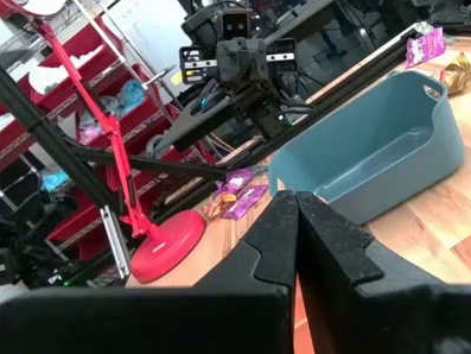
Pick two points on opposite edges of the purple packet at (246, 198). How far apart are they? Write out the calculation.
Physical size: about 7.6 cm
Edge pixels: (228, 217), (260, 185)
Apparent size = sqrt((260 - 228)^2 + (217 - 185)^2) = 45 px
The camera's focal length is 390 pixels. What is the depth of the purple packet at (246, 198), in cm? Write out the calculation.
Distance from the camera = focal length * physical size / apparent size = 390 * 7.6 / 45 = 65.9 cm
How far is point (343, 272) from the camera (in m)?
0.062
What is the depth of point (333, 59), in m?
3.597
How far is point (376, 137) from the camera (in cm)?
48.8
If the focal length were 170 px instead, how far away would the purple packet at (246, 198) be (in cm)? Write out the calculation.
Distance from the camera = focal length * physical size / apparent size = 170 * 7.6 / 45 = 28.7 cm
